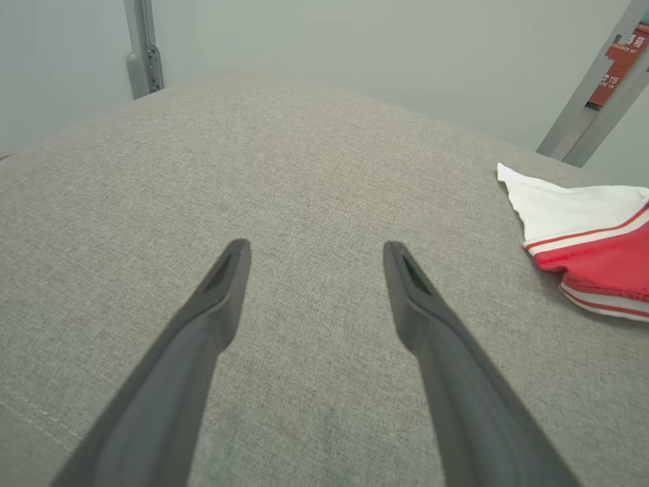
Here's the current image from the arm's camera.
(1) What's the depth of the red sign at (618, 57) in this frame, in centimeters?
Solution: 56.4 centimeters
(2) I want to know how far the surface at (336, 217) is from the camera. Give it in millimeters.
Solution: 244 millimeters
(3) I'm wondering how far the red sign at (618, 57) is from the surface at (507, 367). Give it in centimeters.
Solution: 68.4 centimeters
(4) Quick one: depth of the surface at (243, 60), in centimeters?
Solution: 77.3 centimeters
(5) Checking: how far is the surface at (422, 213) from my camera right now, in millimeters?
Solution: 264 millimeters
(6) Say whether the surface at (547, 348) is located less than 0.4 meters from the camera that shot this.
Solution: Yep
